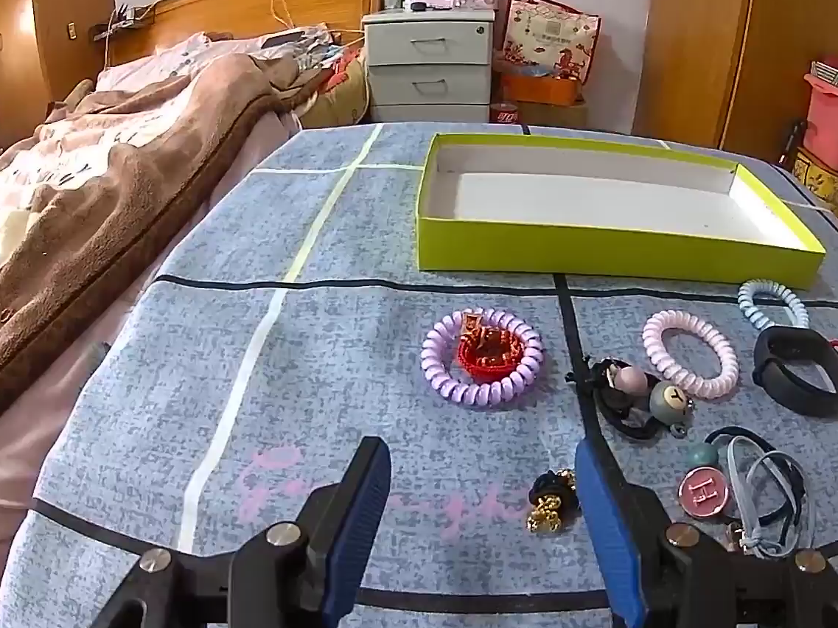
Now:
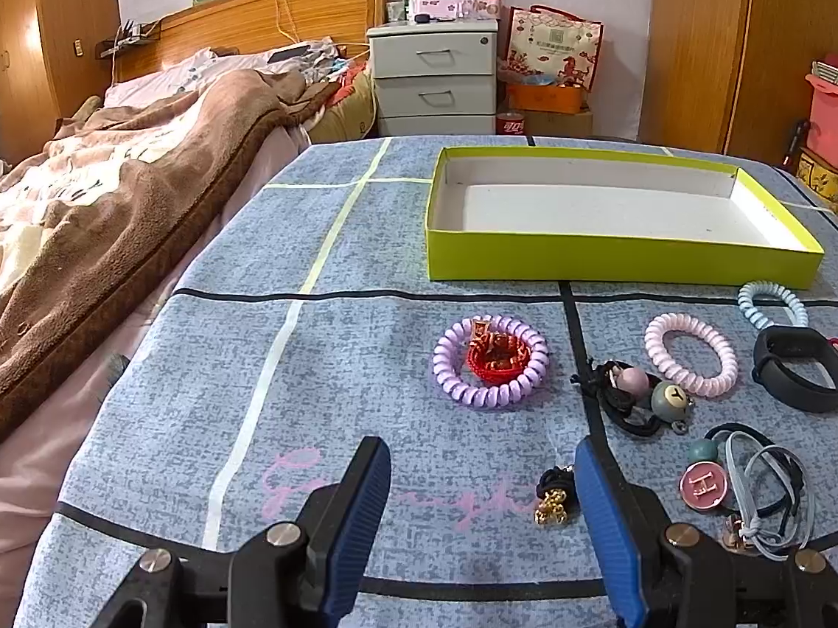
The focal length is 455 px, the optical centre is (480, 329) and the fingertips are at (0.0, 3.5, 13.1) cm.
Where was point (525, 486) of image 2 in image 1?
[516, 491]
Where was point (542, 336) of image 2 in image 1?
[536, 331]
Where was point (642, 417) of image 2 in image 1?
[639, 419]
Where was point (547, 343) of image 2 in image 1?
[541, 339]
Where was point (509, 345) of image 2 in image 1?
[502, 340]
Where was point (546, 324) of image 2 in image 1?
[539, 319]
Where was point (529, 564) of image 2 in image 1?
[520, 575]
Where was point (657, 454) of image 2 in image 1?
[655, 458]
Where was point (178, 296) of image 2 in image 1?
[159, 283]
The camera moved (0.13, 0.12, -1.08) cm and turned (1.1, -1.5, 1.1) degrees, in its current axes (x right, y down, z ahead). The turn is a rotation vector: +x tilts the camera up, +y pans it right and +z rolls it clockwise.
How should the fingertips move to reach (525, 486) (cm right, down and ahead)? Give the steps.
Match in image 1: (516, 491)
Lens distortion: small
Corrected for the turn = (516, 491) rotated by (-1.1, 1.5, -1.1) degrees = (532, 500)
Disparity in y = 500 - 486 = 14 px
Pixels from centre = 500 - 329 = 171 px
Depth = (focal length * move down - pixels from centre * move ahead) / disparity = (455 * 0.12 - 171 * (-1.08)) / 14 = (54.6 - (-184.68)) / 14 = 239.28 / 14 = 17.1 cm
Right of the camera: about 1.8 cm
Down from the camera: about 6.2 cm
From the fingertips = (right, down, depth) - fingertips = (1.8, 6.2, 17.1) - (0.0, 3.5, 13.1) = (1.8, 2.7, 4.0) cm
Between the fingers? no
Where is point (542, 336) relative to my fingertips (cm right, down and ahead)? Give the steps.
Match in image 1: (536, 331)
Lens distortion: small
Corrected for the turn = (536, 331) rotated by (-1.1, 1.5, -1.1) degrees = (548, 339)
Disparity in x = 548 - 542 = 6 px, too small to triangulate
Estimated depth: about 21.2 cm
Right of the camera = (x - centre x) * depth / focal length = (542 - 480) * 21.2 / 455 = 2.9 cm
Down from the camera = (y - centre y) * depth / focal length = (336 - 329) * 21.2 / 455 = 0.3 cm
From the fingertips = (right, down, depth) - fingertips = (2.9, 0.3, 21.2) - (0.0, 3.5, 13.1) = (2.9, -3.2, 8.1) cm
Between the fingers? no
